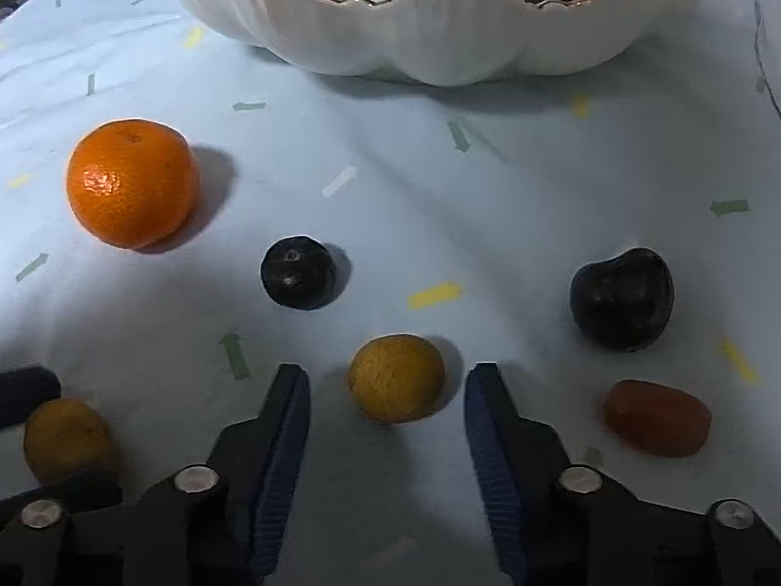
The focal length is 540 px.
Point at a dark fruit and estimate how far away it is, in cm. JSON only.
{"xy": [622, 300], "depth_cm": 12.6}
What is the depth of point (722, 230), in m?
0.153
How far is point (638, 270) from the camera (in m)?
0.127
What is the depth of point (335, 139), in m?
0.195
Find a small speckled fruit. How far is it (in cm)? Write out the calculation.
Location: (396, 374)
Opposite edges: (349, 385), (445, 372)
Size in pixels = sqrt((445 - 349)**2 + (385 - 372)**2) = 97 px
Physical size ~ 2.3 cm
Distance from the camera = focal length * physical size / size in pixels = 540 * 2.3 / 97 = 12.8 cm
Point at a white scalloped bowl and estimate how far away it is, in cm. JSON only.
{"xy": [439, 14], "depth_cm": 14.5}
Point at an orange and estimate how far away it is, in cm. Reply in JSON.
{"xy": [130, 174], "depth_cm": 15.1}
